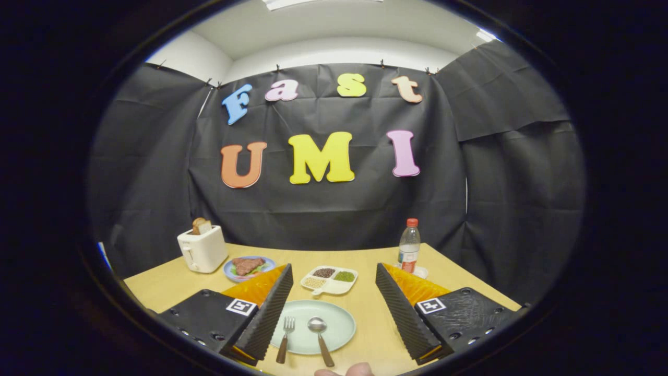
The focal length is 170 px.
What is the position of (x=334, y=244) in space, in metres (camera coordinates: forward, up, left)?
(0.876, -0.320, 0.021)

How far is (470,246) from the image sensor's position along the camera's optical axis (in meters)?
0.74

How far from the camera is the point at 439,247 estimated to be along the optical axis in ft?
2.80

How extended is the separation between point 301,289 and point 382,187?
68.5 centimetres

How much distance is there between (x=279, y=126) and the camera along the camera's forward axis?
2.840ft

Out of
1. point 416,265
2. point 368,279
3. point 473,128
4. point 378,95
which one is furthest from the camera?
point 378,95

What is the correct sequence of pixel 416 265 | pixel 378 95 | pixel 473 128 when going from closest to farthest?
1. pixel 416 265
2. pixel 473 128
3. pixel 378 95

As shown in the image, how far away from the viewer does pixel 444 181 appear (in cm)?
86.1

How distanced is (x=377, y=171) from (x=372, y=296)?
2.287 ft

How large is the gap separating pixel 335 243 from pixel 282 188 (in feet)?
1.46

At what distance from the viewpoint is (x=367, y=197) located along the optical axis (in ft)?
2.89

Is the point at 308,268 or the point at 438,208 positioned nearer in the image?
the point at 308,268

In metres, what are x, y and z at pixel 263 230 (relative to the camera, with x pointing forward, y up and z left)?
(0.864, -0.246, 0.426)

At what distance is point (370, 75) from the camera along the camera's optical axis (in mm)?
887

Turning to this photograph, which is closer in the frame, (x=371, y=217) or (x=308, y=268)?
(x=308, y=268)

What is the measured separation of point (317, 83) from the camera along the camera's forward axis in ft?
2.85

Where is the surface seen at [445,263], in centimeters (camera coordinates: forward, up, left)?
(48.0, -30.7, -40.0)

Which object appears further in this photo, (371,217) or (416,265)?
(371,217)

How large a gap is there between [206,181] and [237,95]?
74.3 centimetres

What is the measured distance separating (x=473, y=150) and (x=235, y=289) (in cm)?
117.2

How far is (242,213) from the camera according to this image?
2.815 ft

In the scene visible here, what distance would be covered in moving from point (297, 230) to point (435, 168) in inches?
34.94

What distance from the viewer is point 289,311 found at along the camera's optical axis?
0.29m
